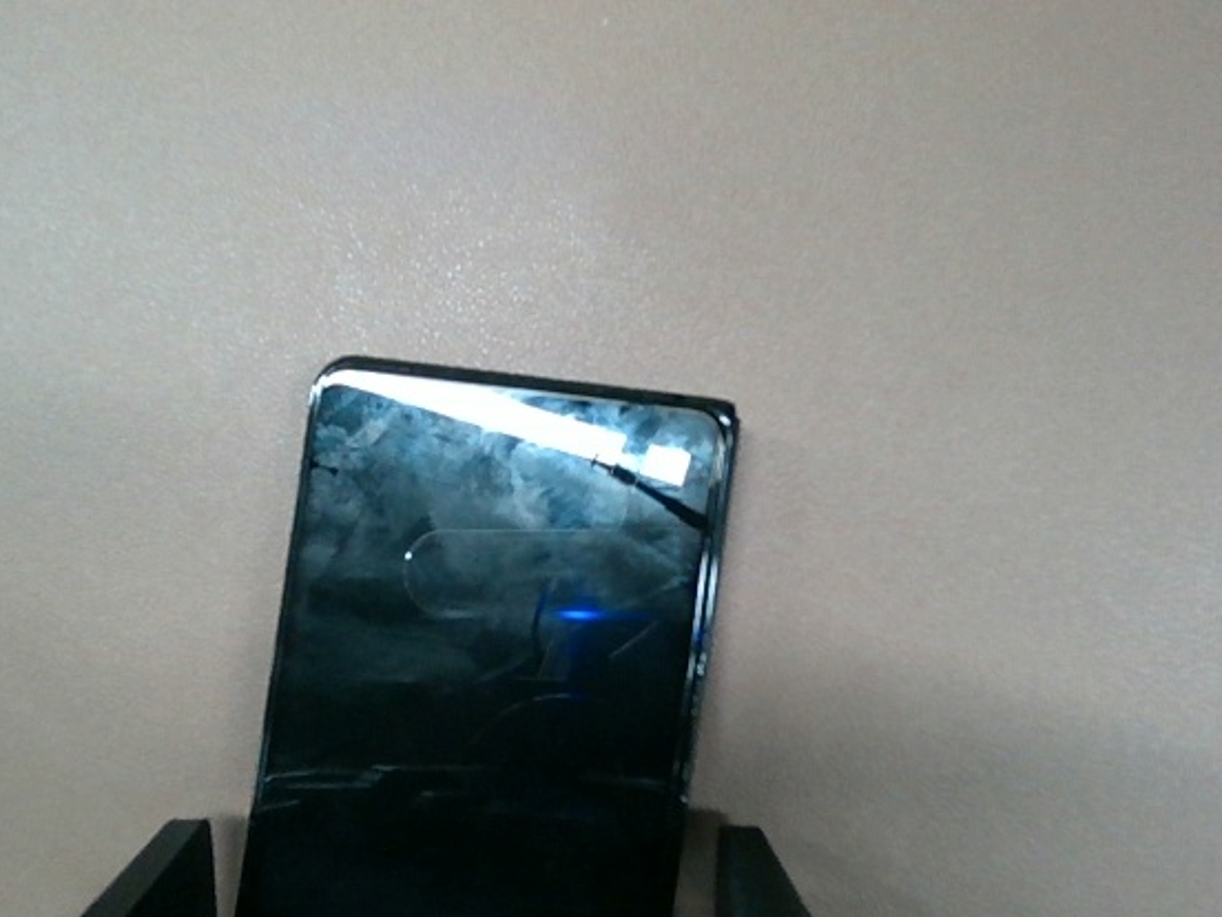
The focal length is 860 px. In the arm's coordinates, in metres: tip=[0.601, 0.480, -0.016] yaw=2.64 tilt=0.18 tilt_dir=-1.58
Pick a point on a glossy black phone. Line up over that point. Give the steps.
Glossy black phone: pixel (463, 847)
Where the gripper would land: (473, 847)
Offset right in the image ≈ 0.002 m
Offset up in the image ≈ 0.005 m
Image right, in the arm's axes = (cos(yaw), sin(yaw)) = (cos(2.64), sin(2.64)) = (-0.877, 0.481)
Image up, in the arm's axes = (-sin(yaw), cos(yaw)) = (-0.481, -0.877)
Move = offset right * image right + offset up * image up = 0.002 * (-0.877, 0.481) + 0.005 * (-0.481, -0.877) = (-0.004, -0.003) m
Goal = tip + move = (0.601, 0.480) + (-0.004, -0.003) = (0.597, 0.477) m
Distance to move = sqrt((-0.004)^2 + (-0.003)^2) = 0.005 m
Already lined up (within 0.02 m)? 0.005 < 0.02, so yes
